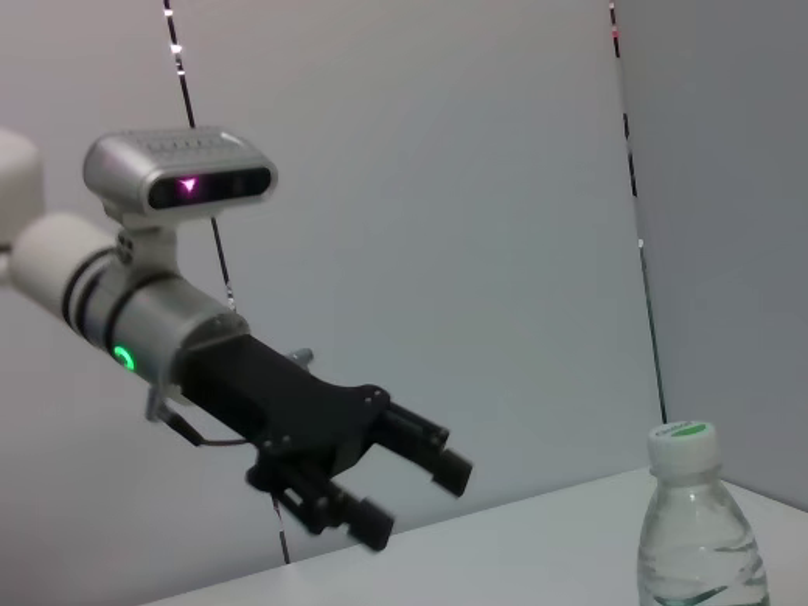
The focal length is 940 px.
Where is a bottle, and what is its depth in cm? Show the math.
Position in the image: (703, 575)
Edge pixels: (639, 595), (765, 579)
Span in pixels = √((765 - 639)² + (595 - 579)²) = 127 px
Real span ≈ 5.9 cm
Depth = focal length × real span / span in pixels = 940 × 5.9 / 127 = 43.7 cm
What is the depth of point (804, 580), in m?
0.673
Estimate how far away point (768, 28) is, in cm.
70.3
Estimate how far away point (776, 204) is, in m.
0.741
